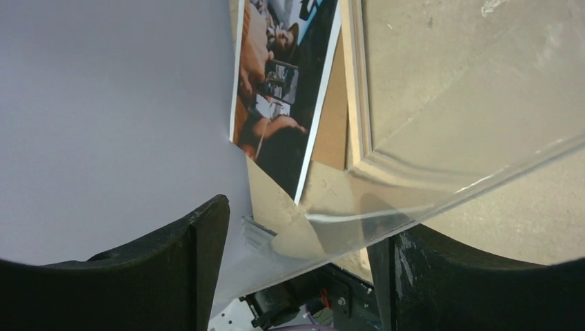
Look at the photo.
I'd like to know the distance between the point at (156, 21) and the point at (86, 180). (Unit: m) Digits only.
0.357

Quick one: depth of the point at (130, 151) in m? Digits only.
0.630

Distance from camera to the point at (156, 21): does it exceed 1 m? Yes or no?
No.

Find the distance between the point at (139, 37) and the camera. (Unit: m) Digits only.
0.610

Which is the closer of the two, the point at (357, 83) or the point at (444, 218)?
point at (444, 218)

Report the point-to-point distance between the point at (141, 77) and the point at (444, 218). (Unit: m) Digits only.
0.623

What's the depth of the point at (141, 77) in this frame in m? Digits only.
0.623

